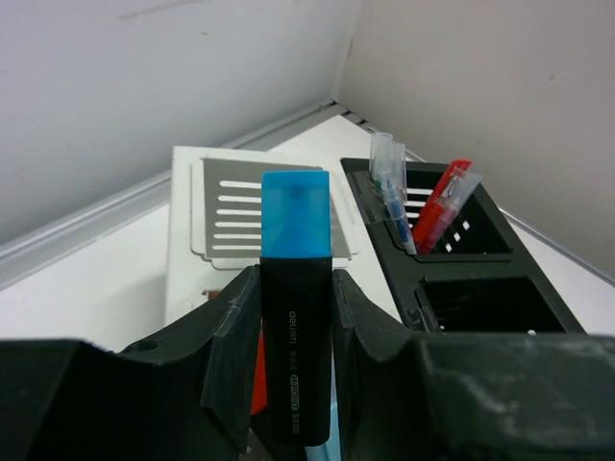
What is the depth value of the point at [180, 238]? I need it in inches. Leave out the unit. 6.9
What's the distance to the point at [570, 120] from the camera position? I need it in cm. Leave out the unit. 46.0
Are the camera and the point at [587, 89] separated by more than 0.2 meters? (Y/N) Y
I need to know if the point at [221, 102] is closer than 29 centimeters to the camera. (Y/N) N
